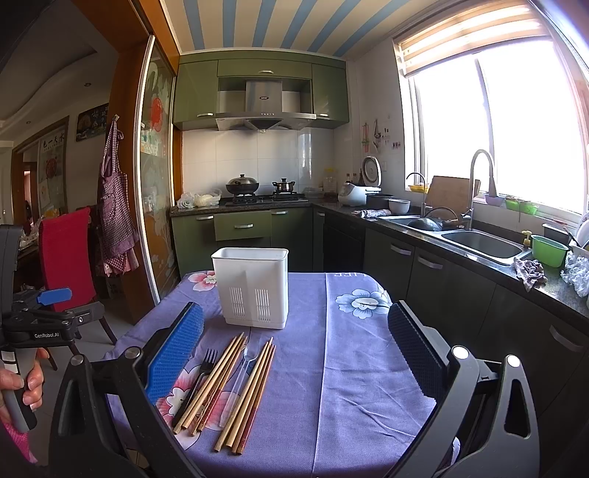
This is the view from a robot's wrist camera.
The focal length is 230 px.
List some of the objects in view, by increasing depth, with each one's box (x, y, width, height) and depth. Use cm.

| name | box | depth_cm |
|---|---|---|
| wooden chopstick | [173, 333, 70, 101] | 23.2 |
| wooden chopstick | [226, 339, 46, 108] | 23.2 |
| wooden chopstick | [191, 342, 54, 94] | 29.4 |
| black fork | [171, 349, 46, 79] | 32.9 |
| clear plastic spoon | [219, 334, 42, 94] | 37.3 |
| checkered apron | [98, 120, 40, 155] | 109.4 |
| wooden cutting board | [426, 176, 54, 43] | 109.6 |
| white rice cooker | [338, 156, 43, 50] | 163.4 |
| stainless steel range hood | [215, 80, 101, 51] | 191.0 |
| black wok | [226, 174, 33, 21] | 198.4 |

